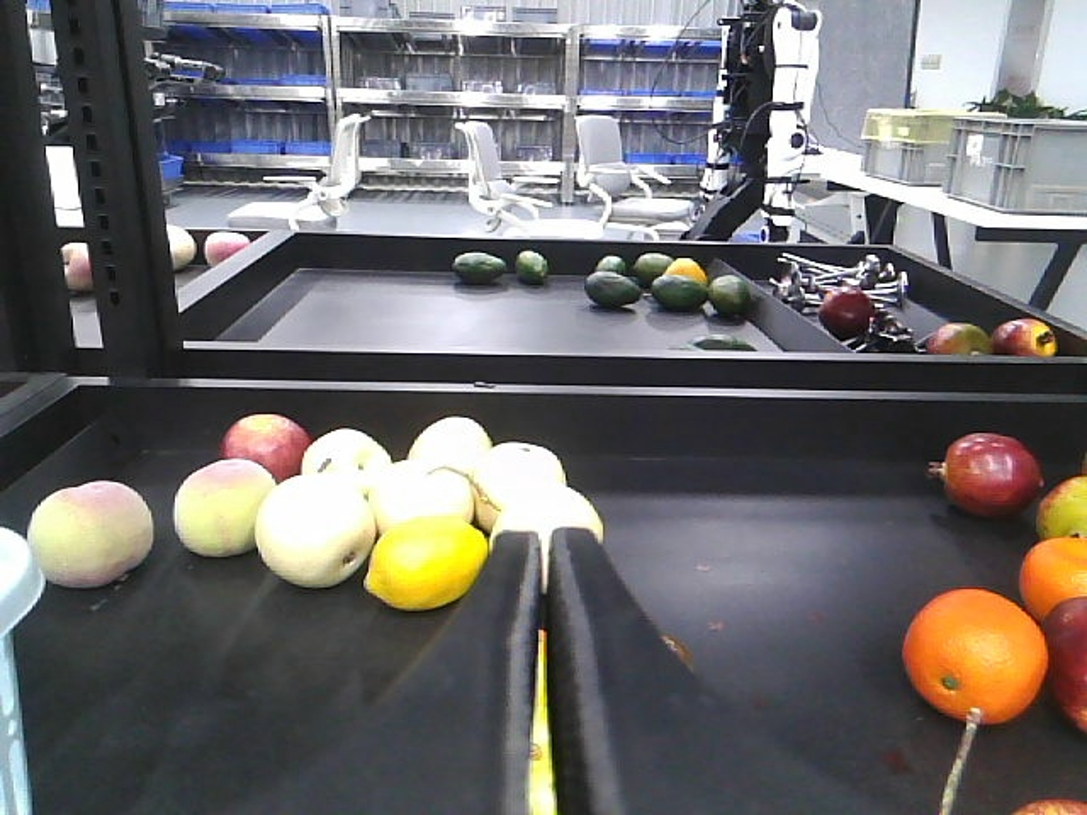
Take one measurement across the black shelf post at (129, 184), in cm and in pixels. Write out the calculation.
Real span ≈ 7.9 cm
Edges: (81, 191), (160, 181)
Apparent span = sqrt((160 - 81)^2 + (191 - 181)^2) = 80 px
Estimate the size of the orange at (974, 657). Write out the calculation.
Real span ≈ 8.0 cm
Edges: (946, 714), (1005, 597)
Apparent span = sqrt((1005 - 946)^2 + (714 - 597)^2) = 131 px
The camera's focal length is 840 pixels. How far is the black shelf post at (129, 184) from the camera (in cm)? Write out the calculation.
Depth = focal length * real span / apparent span = 840 * 7.9 / 80 = 83.0 cm
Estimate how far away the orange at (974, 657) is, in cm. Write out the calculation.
Depth = focal length * real span / apparent span = 840 * 8.0 / 131 = 51.3 cm
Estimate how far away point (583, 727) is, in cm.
7.8
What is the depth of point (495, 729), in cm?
7.0
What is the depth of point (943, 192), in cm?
244.5
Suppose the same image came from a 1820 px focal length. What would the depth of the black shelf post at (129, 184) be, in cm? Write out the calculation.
Depth = focal length * real span / apparent span = 1820 * 7.9 / 80 = 179.7 cm
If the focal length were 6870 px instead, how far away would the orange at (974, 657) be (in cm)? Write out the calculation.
Depth = focal length * real span / apparent span = 6870 * 8.0 / 131 = 419.5 cm
